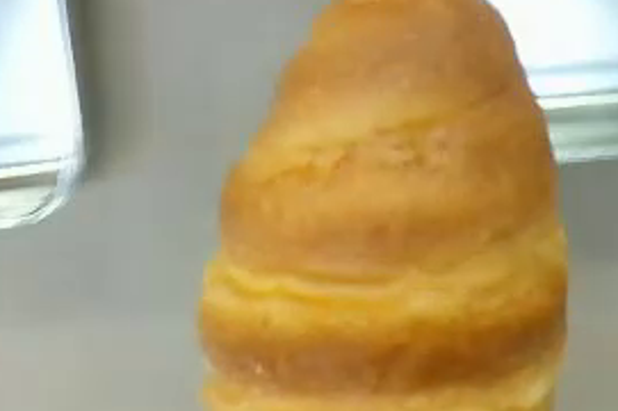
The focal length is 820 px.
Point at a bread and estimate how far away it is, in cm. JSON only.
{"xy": [388, 272], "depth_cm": 10.6}
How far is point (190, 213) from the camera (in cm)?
34.8
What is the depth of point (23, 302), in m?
0.362
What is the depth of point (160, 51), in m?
0.330
